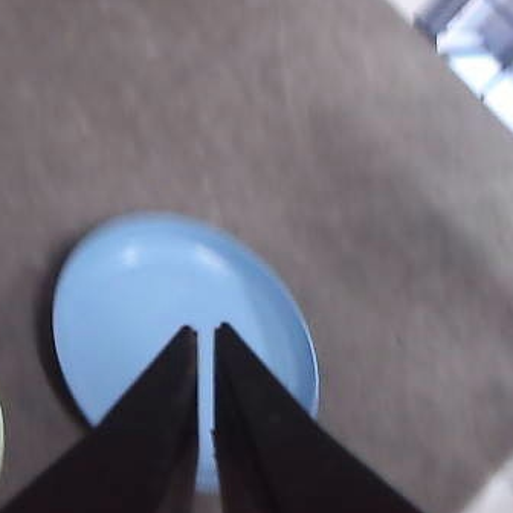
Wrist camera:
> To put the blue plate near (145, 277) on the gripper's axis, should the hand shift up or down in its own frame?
Down.
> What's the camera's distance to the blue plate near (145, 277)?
About 51.8 cm.
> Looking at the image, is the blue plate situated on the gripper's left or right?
Left.
